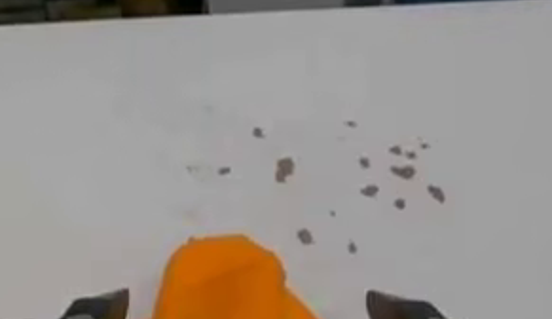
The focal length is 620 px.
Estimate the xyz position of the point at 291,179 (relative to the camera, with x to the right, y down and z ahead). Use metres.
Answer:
(0.006, 0.009, 0.296)

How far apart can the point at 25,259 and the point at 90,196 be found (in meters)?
0.04

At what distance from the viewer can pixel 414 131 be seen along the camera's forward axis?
1.037ft

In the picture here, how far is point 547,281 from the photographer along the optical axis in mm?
248

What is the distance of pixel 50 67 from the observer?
381 millimetres

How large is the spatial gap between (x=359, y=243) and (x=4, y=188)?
0.18m

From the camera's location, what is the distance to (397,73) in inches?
13.93

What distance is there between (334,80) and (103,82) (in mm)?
137

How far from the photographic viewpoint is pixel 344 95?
13.46 inches

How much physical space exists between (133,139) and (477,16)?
0.732 ft

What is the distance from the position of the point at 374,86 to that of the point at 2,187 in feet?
0.67

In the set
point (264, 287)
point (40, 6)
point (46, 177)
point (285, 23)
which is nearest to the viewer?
point (264, 287)

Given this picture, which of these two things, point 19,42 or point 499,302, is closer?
point 499,302

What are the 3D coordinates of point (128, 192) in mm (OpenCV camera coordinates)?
(-72, 16, 295)

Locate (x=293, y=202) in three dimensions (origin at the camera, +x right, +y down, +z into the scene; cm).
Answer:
(0.7, 1.9, 28.6)

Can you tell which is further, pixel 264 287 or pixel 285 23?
pixel 285 23

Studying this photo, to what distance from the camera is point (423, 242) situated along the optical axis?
0.872ft

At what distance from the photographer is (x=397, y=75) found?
352 mm

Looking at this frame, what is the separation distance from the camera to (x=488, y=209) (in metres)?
0.28

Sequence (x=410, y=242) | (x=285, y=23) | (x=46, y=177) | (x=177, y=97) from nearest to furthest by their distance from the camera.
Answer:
(x=410, y=242) < (x=46, y=177) < (x=177, y=97) < (x=285, y=23)

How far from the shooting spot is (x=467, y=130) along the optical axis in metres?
0.32

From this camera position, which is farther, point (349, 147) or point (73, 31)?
point (73, 31)

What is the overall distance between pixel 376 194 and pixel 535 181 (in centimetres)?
7.1
